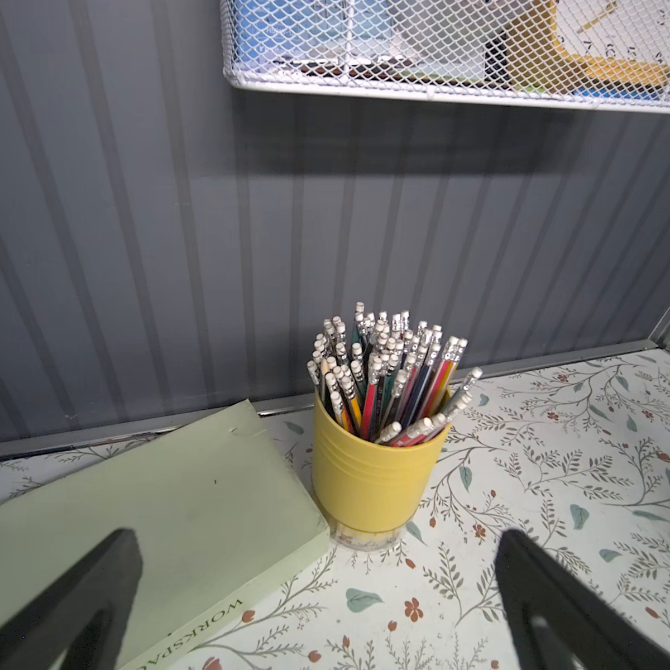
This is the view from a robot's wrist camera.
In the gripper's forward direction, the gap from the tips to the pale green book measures 0.191 metres.
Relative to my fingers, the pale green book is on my left.
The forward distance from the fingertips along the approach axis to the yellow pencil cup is 0.150 metres.
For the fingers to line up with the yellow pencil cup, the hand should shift 0.042 metres to the right.
